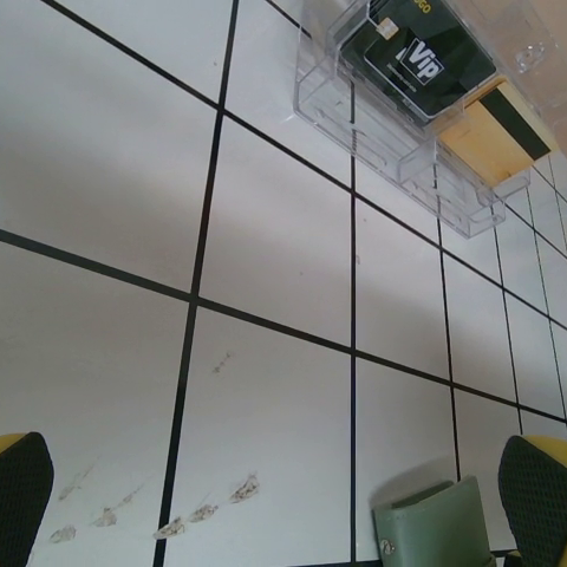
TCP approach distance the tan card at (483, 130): 267 millimetres
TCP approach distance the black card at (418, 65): 239 millimetres
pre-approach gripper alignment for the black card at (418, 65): Right: 87 millimetres, up: 67 millimetres
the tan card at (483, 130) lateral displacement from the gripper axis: Right: 146 millimetres
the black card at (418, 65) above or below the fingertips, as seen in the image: Above
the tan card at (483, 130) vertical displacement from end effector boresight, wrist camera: Up: 26 millimetres
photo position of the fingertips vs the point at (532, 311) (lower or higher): Lower
